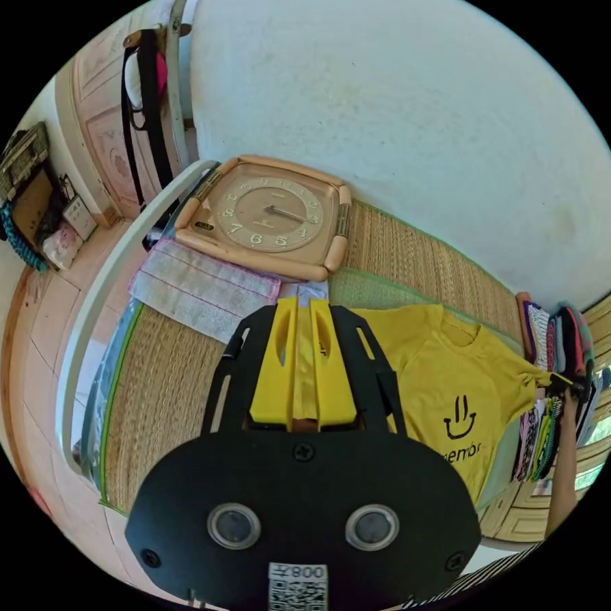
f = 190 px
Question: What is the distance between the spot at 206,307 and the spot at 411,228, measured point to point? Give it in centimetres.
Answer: about 87.8 cm

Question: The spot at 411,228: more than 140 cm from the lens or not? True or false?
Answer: false

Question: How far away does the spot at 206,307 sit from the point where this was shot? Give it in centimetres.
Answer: about 45.1 cm

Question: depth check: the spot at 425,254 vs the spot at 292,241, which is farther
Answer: the spot at 425,254

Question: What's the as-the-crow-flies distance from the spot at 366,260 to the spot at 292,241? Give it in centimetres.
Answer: about 26.8 cm

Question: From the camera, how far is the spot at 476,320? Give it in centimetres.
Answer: about 68.9 cm

